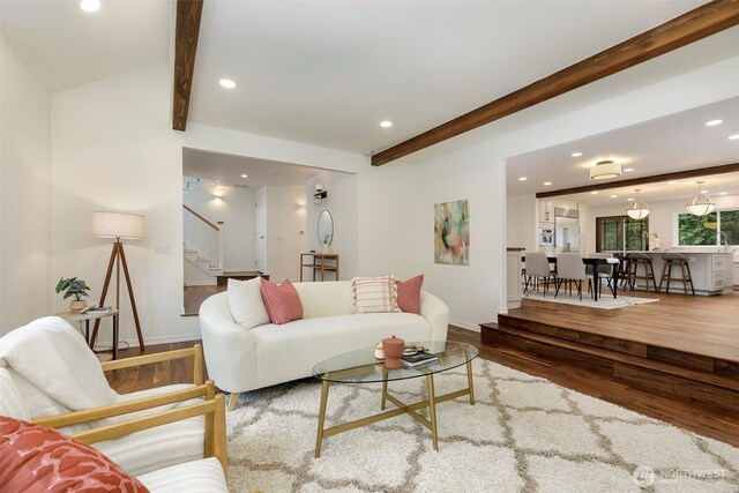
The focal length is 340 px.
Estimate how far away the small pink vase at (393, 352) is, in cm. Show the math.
Opposite edges: (393, 335), (393, 369)
Physical size ≈ 21.2 cm
Size in the image = 369 − 335 = 34 px
Depth = focal length × physical size ÷ size in the image = 340 × 21.2 ÷ 34 = 212.0 cm
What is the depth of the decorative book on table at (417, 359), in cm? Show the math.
Opposite edges: (402, 361), (437, 356)
Physical size ≈ 23.1 cm
Size in the image = √((437 − 402)² + (361 − 356)²) = 35 px
Depth = focal length × physical size ÷ size in the image = 340 × 23.1 ÷ 35 = 224.4 cm
